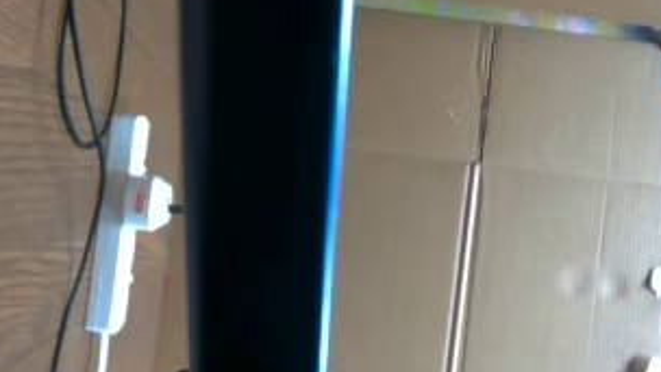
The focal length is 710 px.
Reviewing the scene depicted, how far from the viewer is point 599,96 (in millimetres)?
1076

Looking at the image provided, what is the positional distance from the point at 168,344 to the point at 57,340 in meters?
0.485

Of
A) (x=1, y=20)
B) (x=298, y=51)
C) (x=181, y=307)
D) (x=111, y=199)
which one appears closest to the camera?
(x=298, y=51)

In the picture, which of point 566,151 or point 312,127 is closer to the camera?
point 312,127

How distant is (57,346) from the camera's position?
56.4cm

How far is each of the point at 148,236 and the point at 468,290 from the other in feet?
1.566

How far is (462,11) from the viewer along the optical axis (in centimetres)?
107.0

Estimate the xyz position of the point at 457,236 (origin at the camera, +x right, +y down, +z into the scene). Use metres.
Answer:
(0.184, 0.073, 1.066)

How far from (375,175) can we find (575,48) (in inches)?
13.76

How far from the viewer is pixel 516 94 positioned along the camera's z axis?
107.2cm

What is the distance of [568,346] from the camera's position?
1.068 metres

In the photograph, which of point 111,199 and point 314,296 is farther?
point 111,199

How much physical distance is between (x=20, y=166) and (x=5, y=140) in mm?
32

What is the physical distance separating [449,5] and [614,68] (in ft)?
0.850

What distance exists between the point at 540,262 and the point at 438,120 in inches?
9.98

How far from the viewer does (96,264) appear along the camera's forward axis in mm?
636

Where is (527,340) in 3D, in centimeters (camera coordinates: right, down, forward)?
(28.2, 22.3, 106.7)

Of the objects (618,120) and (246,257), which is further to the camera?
(618,120)

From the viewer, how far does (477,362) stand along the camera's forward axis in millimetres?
1064

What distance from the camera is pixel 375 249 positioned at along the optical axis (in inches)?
41.83

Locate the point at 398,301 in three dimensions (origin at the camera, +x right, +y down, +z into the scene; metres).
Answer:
(0.098, 0.169, 1.063)

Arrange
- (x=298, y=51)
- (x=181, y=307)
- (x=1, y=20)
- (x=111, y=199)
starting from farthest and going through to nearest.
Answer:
(x=181, y=307) → (x=111, y=199) → (x=1, y=20) → (x=298, y=51)

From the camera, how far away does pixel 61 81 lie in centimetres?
49.2
